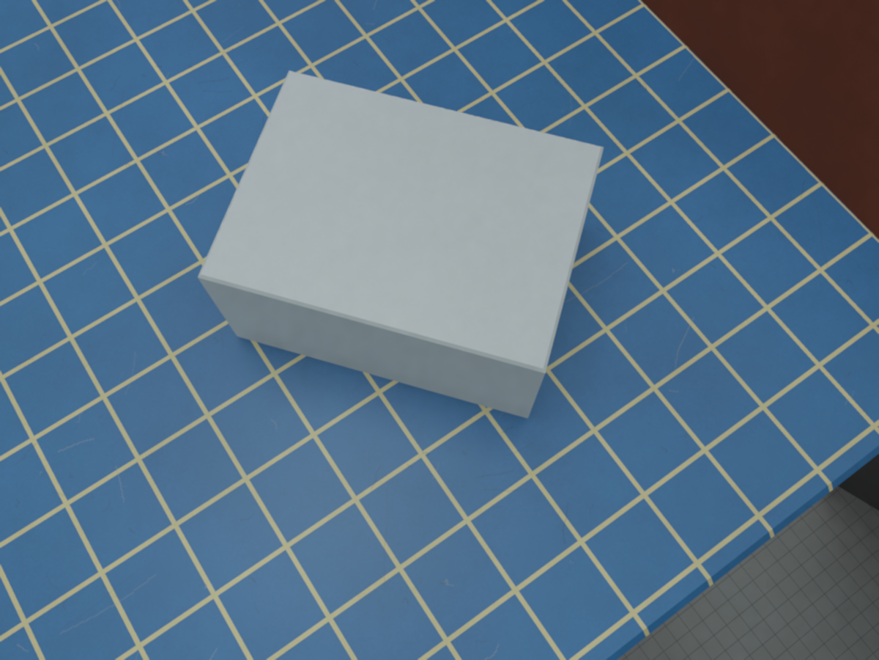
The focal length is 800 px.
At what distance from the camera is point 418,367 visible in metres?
0.228

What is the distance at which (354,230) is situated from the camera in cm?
21.5

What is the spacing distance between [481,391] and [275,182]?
0.082 m

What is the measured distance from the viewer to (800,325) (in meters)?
0.254

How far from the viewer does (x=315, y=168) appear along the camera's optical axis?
0.222 m

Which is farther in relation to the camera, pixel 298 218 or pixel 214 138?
pixel 214 138

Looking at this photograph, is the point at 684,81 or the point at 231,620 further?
the point at 684,81

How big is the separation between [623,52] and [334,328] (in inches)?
6.20

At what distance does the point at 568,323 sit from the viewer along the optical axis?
254 millimetres

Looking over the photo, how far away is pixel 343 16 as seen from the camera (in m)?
0.299

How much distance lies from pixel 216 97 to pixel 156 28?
0.040 metres

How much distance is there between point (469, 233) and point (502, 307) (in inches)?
0.90

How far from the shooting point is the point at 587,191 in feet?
0.720

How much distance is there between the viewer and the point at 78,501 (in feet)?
0.770

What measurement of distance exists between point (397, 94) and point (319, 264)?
10.1cm

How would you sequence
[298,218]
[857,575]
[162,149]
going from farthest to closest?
1. [857,575]
2. [162,149]
3. [298,218]

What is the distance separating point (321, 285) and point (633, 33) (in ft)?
0.541

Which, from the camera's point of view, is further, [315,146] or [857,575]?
[857,575]

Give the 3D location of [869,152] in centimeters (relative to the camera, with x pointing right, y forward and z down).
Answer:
(24.7, 46.2, -10.2)

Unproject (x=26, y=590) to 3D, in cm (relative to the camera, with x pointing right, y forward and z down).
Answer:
(-11.6, 22.6, 7.3)

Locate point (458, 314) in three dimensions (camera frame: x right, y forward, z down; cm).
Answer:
(0.5, 20.6, -0.4)

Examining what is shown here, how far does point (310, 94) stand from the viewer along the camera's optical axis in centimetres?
23.1

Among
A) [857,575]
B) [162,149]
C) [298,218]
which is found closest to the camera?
[298,218]
